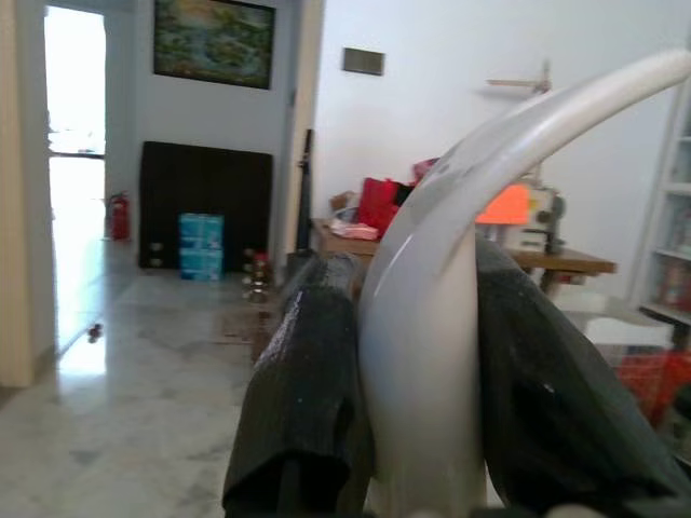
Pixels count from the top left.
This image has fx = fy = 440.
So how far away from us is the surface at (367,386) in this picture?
approximately 67mm
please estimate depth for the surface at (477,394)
approximately 67mm
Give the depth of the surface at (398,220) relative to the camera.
approximately 72mm
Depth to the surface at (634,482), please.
approximately 85mm
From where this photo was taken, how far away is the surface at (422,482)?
approximately 67mm
